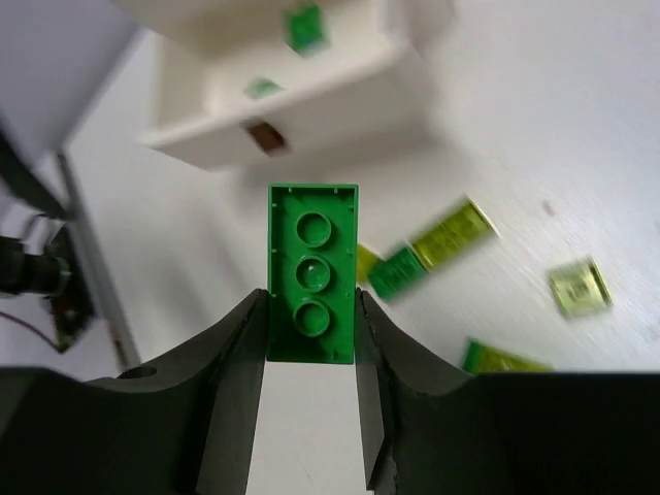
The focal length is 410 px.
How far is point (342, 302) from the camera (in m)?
0.14
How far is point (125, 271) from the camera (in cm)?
60.8
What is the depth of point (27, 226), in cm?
77.2
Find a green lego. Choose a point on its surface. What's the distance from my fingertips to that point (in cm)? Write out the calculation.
Where the fingertips would meet: at (313, 298), depth ≈ 14.9 cm
Green lego: at (312, 219), depth ≈ 14.4 cm
Forward = object depth - fingertip depth = 14.4 - 14.9 = -0.5 cm
Right of the fingertips ≈ 0.0 cm
Down from the fingertips ≈ -2.9 cm
Total distance = sqrt(forward^2 + right^2 + down^2) = sqrt((-0.5)^2 + 0.0^2 + (-2.9)^2) = 2.9 cm
